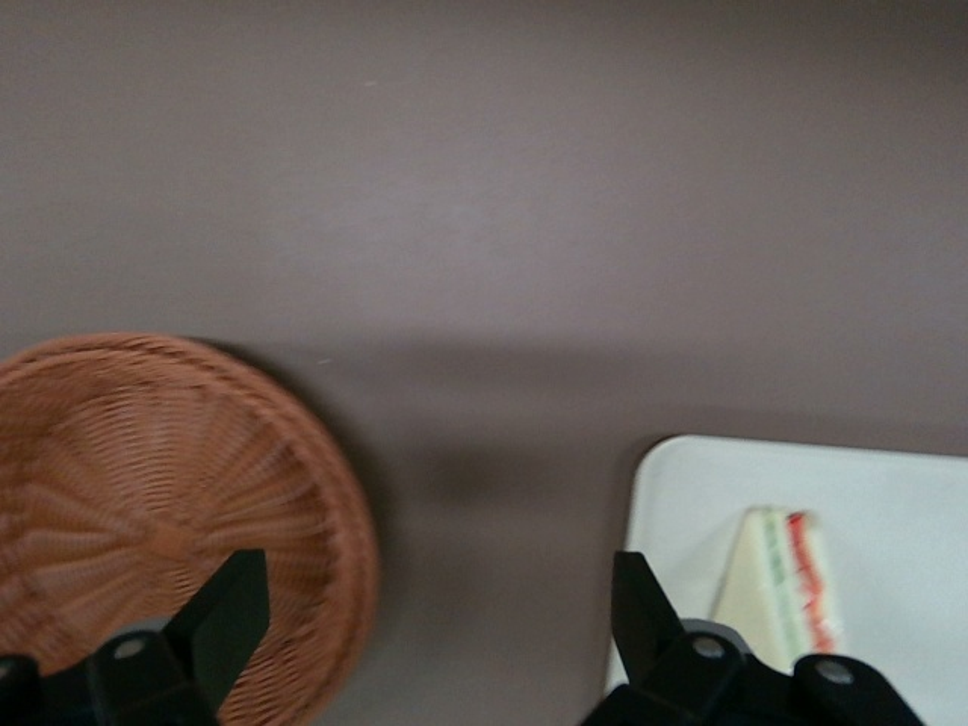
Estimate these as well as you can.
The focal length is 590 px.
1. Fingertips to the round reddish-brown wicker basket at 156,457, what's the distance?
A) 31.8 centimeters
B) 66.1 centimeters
A) 31.8 centimeters
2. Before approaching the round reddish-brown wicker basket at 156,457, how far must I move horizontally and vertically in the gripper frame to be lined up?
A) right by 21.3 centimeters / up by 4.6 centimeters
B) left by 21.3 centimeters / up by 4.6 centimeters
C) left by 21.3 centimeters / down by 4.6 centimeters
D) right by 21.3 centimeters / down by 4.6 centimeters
C) left by 21.3 centimeters / down by 4.6 centimeters
